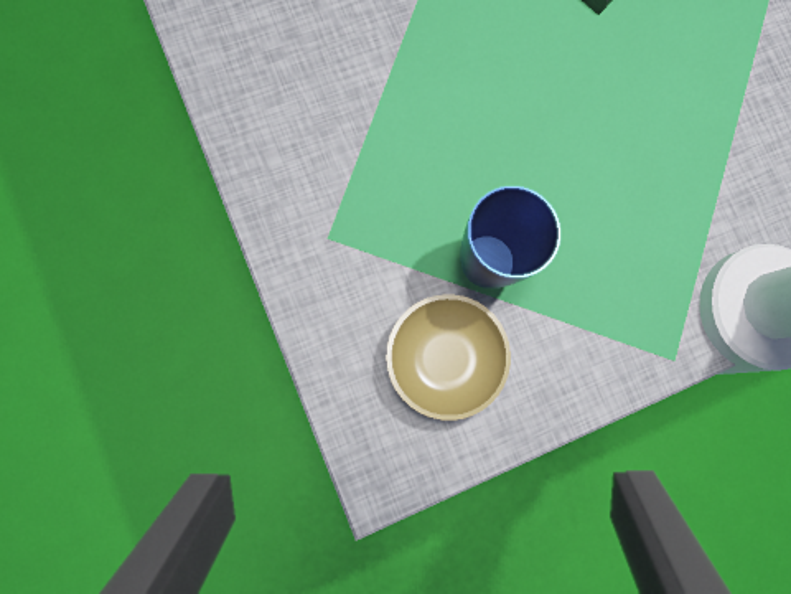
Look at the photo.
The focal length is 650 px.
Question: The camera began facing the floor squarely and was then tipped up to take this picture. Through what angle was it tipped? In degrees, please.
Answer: roughly 9 degrees

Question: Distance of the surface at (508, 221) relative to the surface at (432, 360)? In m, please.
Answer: roughly 0.11 m

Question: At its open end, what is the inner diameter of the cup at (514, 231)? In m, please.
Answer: roughly 0.05 m

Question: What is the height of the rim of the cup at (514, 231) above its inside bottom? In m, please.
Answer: roughly 0.08 m

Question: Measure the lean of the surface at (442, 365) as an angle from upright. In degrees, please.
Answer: roughly 90 degrees

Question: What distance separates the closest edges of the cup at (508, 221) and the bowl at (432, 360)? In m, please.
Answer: roughly 0.01 m

